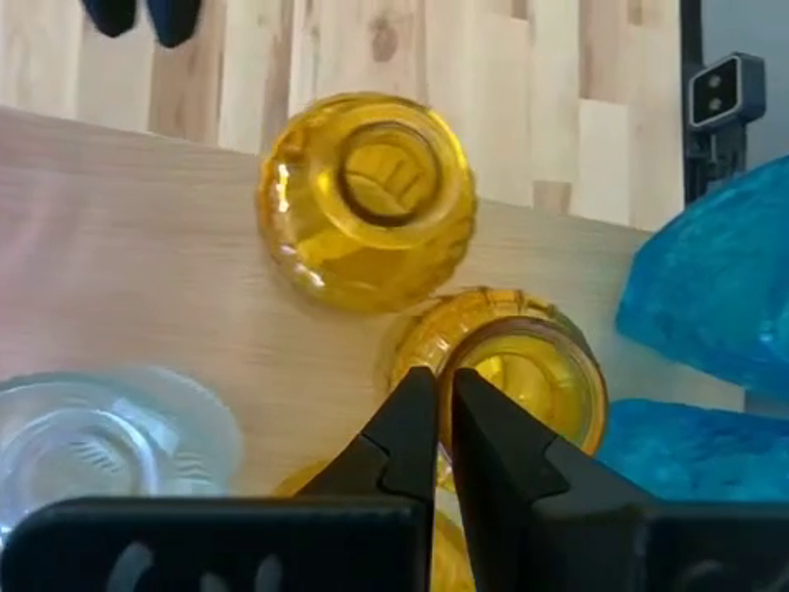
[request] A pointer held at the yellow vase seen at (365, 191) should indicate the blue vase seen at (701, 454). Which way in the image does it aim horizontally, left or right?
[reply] Right.
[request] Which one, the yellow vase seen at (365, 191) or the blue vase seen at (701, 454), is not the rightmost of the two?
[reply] The yellow vase.
